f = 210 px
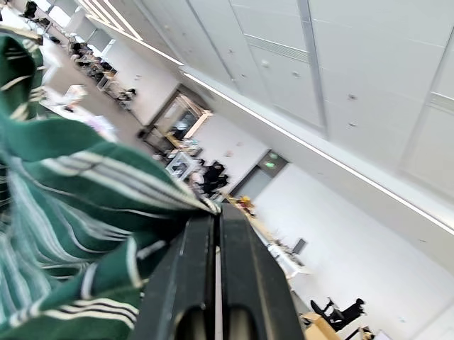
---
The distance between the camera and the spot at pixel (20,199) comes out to 123 mm.
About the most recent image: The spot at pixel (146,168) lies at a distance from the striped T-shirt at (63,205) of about 45 mm.
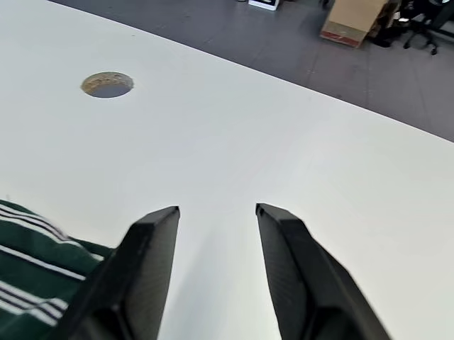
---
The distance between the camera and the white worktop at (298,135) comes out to 263 mm.
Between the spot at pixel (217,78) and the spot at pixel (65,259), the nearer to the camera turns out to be the spot at pixel (65,259).
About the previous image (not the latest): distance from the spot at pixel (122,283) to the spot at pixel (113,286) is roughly 4 mm
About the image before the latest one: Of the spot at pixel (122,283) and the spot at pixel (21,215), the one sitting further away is the spot at pixel (21,215).
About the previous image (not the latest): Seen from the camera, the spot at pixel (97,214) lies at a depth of 88 mm.
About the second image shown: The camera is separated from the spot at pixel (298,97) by 305 mm.
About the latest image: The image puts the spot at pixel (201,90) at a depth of 283 mm.
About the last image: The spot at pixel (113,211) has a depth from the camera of 177 mm.
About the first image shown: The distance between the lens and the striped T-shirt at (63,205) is 94 mm.
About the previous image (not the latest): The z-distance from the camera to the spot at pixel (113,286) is 85 mm.
